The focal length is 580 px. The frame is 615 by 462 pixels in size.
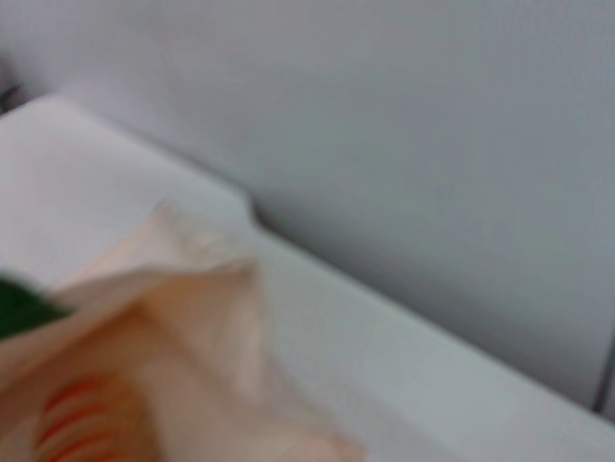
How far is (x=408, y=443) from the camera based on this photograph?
348mm

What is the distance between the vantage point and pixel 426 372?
15.08 inches

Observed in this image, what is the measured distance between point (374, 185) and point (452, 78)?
0.358 ft

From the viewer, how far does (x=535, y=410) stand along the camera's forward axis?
35.6 centimetres

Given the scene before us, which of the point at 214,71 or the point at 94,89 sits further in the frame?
the point at 94,89

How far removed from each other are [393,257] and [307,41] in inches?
6.71

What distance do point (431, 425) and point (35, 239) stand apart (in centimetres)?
36.9

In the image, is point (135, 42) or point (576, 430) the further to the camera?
point (135, 42)

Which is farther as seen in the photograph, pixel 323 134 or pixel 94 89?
pixel 94 89

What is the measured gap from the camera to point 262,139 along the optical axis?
46.4 centimetres

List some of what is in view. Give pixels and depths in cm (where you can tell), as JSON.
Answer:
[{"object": "table", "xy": [404, 366], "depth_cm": 38.9}, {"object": "handbag", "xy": [203, 337]}]

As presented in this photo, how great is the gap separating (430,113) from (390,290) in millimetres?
175

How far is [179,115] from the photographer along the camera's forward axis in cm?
53.1

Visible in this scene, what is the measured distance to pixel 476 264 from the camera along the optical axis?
1.277 feet

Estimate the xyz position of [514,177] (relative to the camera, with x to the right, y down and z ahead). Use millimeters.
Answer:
(113, -31, 330)

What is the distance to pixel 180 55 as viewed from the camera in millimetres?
473

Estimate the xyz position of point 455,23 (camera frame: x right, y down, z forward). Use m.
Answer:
(0.072, -0.106, 0.298)

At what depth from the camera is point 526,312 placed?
38.7 centimetres
